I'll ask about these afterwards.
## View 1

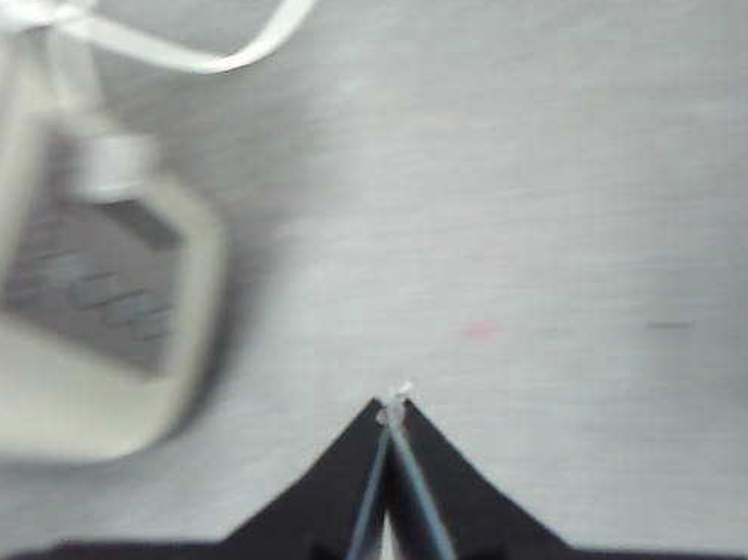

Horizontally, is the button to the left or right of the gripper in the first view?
left

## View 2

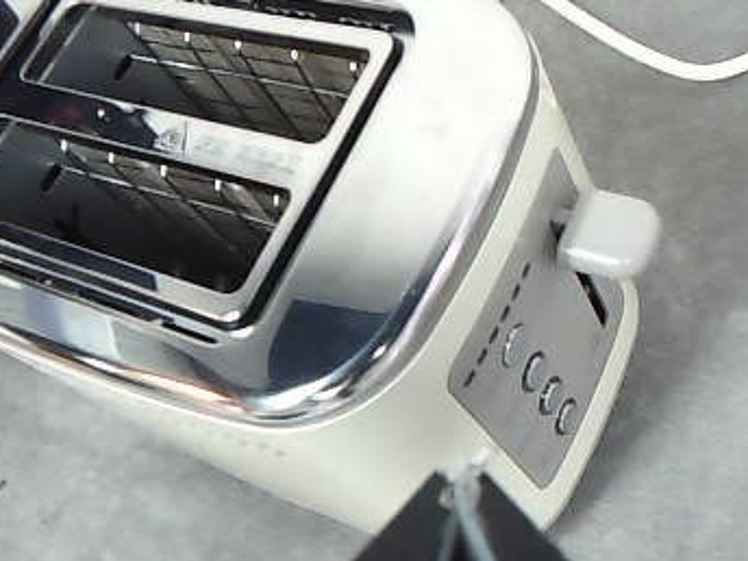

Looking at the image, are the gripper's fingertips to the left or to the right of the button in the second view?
left

